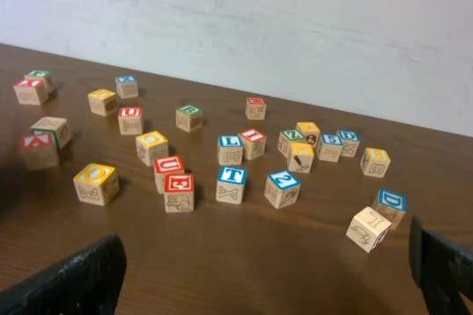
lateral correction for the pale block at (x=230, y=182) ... left
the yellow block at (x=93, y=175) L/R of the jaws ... left
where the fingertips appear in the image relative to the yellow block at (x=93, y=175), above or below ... below
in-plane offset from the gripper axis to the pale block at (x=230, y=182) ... left 3.8 cm and down 8.4 cm
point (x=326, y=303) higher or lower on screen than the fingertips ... lower
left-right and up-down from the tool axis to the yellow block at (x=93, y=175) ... left 17.7 cm and down 6.7 cm
